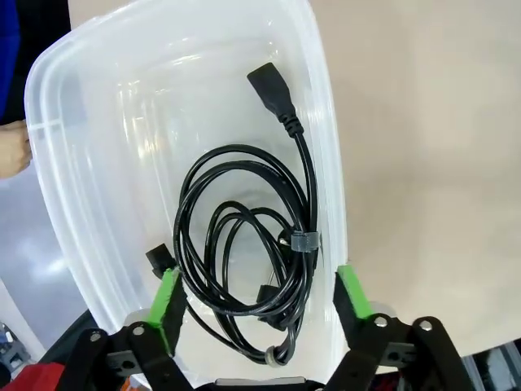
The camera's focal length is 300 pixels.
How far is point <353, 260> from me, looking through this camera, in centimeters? 29.0 centimeters
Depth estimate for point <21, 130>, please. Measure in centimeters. 38.8 centimeters
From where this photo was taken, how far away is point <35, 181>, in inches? 57.7 inches
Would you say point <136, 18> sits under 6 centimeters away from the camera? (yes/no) no
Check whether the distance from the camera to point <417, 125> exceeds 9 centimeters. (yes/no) yes
